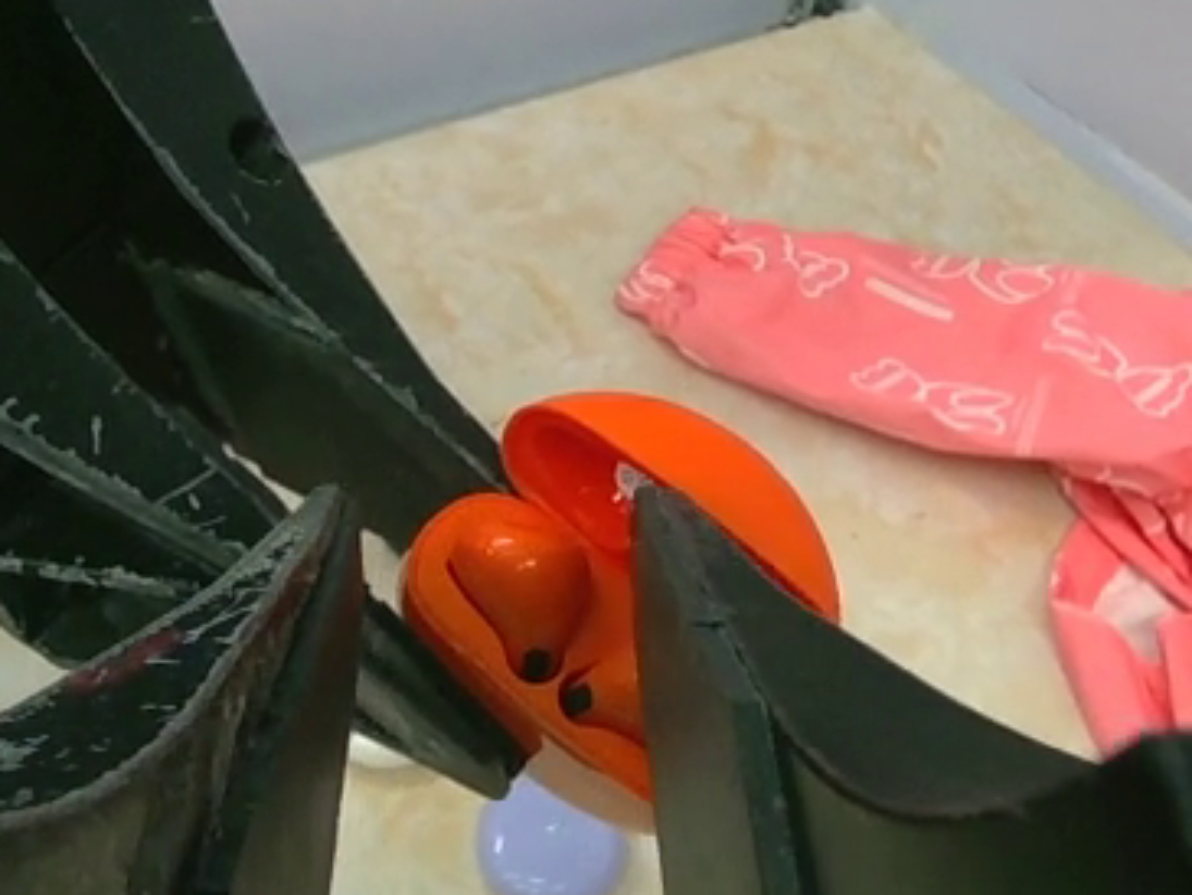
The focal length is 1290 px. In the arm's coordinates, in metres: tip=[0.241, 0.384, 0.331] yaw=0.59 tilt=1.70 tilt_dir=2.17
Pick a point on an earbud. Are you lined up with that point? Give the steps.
Earbud: pixel (520, 573)
Going straight down, the gripper lands at: (505, 530)
Gap right in the image ≈ 0.002 m
Gap up in the image ≈ -0.005 m
Image right, in the arm's axes = (cos(yaw), sin(yaw)) = (cos(0.59), sin(0.59)) = (0.831, 0.556)
Image up, in the arm's axes = (-sin(yaw), cos(yaw)) = (-0.556, 0.831)
Move = gap right × image right + gap up × image up = 0.002 × (0.831, 0.556) + (-0.005) × (-0.556, 0.831) = (0.004, -0.003) m
Goal = tip + move = (0.241, 0.384) + (0.004, -0.003) = (0.245, 0.381) m
Distance to move = √(0.004² + (-0.003)²) = 0.005 m
Lined up (within 0.02 m)? 0.005 < 0.02, so yes
